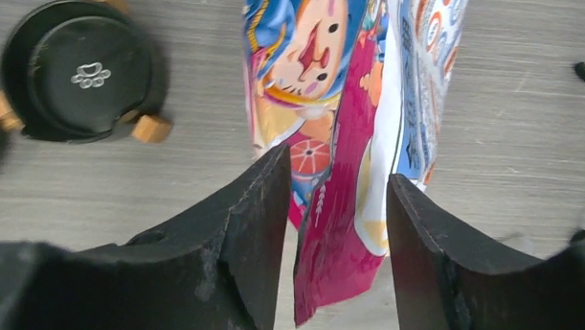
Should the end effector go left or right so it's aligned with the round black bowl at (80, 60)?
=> left
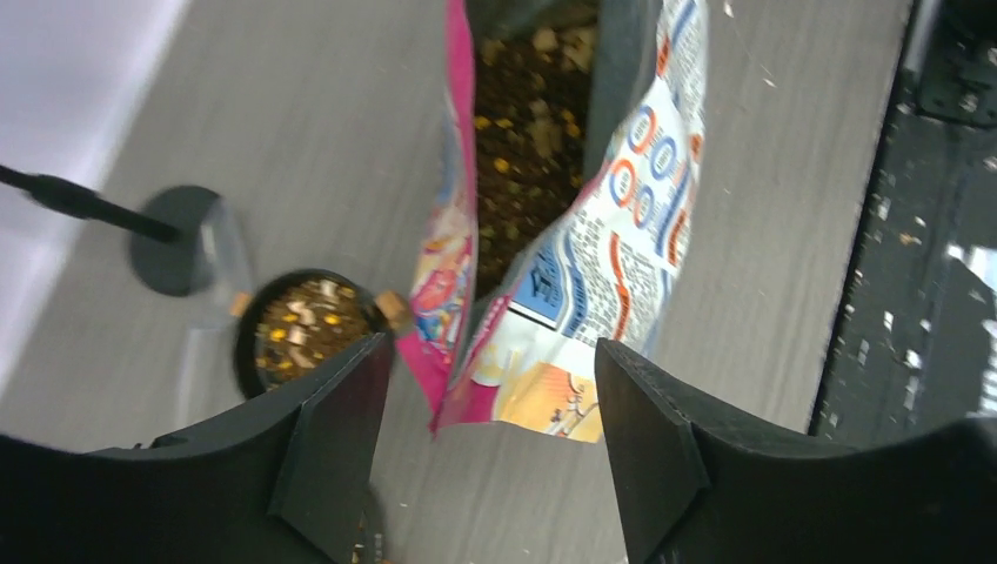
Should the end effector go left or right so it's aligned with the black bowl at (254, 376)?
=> left
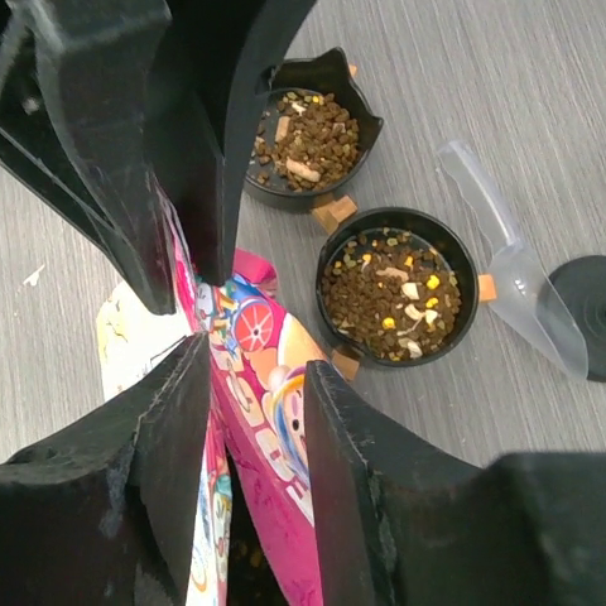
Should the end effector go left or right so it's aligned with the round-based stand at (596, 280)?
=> right
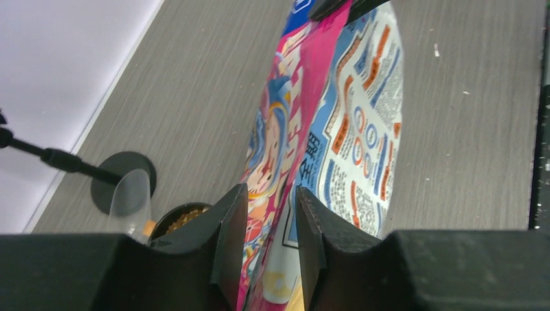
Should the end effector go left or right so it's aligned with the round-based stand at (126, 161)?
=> left
